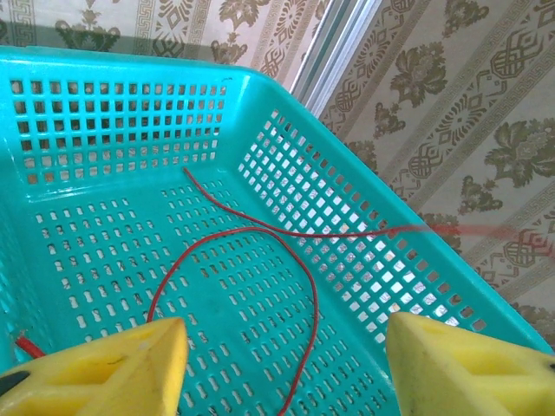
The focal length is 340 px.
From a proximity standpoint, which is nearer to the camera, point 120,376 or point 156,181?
point 120,376

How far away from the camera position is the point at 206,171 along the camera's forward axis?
13.91 inches

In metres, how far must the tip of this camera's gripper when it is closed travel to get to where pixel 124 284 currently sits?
0.186

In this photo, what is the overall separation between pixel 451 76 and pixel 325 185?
0.663 ft

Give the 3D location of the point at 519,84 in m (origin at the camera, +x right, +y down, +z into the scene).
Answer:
(0.231, -0.120, 0.324)

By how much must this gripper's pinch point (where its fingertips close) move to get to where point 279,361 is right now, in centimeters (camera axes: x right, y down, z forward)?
(-0.2, 7.7, 15.1)

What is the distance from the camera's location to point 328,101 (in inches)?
19.12

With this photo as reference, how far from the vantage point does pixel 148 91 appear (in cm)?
27.5

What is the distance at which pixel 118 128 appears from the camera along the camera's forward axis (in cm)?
27.2

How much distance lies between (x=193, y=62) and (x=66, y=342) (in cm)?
23.1

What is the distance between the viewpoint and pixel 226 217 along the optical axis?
1.061 feet

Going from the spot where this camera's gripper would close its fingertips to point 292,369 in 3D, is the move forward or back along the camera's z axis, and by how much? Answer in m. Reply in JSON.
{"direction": "forward", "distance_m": 0.151}

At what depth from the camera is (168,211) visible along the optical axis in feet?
0.986

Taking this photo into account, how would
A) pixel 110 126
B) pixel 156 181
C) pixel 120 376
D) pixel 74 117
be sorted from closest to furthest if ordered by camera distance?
pixel 120 376
pixel 74 117
pixel 110 126
pixel 156 181

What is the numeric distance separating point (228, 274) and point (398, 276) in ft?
0.446

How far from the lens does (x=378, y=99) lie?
430 mm

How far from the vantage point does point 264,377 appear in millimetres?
233

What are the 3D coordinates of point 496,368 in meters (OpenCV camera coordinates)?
(0.045, 0.033, 0.069)

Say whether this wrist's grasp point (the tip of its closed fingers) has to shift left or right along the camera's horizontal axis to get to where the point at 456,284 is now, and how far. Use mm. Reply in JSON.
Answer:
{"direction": "right", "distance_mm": 122}

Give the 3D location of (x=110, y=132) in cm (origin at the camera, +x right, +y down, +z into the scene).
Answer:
(-13.6, -6.1, 26.9)

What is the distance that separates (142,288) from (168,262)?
0.030 m

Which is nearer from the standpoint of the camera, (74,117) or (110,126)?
(74,117)

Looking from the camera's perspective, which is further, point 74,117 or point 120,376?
point 74,117

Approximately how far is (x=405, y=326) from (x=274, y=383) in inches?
7.14

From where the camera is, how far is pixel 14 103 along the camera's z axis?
219 millimetres

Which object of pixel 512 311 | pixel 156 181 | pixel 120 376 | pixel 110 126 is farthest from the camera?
pixel 156 181

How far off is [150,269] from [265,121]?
0.573ft
